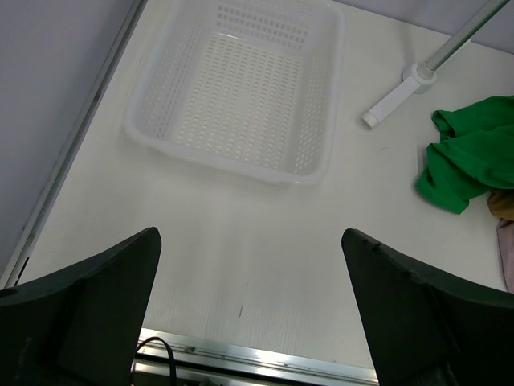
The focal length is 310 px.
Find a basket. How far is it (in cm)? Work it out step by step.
Position in the image: (315, 121)
Edge pixels: (145, 70), (334, 96)
Size in the image = √((334 − 145)² + (96 − 70)²) = 191 px
True size ≈ 26.1 cm
Distance = focal length × true size ÷ size in the image = 310 × 26.1 ÷ 191 = 42.4 cm
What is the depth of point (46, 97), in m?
0.430
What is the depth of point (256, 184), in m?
0.491
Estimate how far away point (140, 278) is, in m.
0.122
